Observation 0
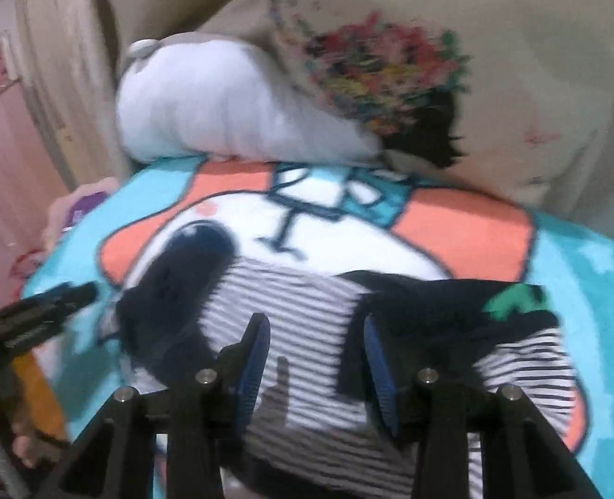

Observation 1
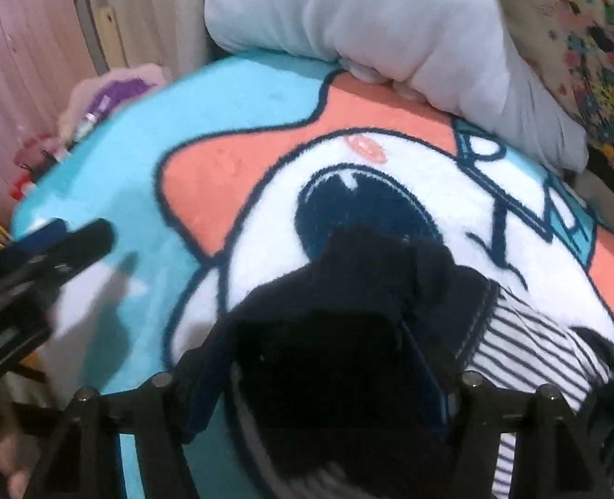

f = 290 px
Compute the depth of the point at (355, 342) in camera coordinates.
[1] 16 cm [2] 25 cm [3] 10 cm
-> 3
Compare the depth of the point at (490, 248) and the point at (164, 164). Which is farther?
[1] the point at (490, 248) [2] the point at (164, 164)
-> 2
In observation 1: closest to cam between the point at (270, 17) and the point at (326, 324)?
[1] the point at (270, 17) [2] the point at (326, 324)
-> 2
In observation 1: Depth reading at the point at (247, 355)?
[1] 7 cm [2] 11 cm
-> 2
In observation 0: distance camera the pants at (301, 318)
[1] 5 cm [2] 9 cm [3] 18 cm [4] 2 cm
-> 3
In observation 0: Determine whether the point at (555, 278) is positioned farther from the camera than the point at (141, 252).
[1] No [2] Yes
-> 1
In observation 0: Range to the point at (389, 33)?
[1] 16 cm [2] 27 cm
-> 1
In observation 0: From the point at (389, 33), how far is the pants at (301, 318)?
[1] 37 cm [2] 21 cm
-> 2
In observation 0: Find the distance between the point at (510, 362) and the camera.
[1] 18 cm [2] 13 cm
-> 2
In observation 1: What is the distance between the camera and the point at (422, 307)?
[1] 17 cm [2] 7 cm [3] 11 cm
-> 3
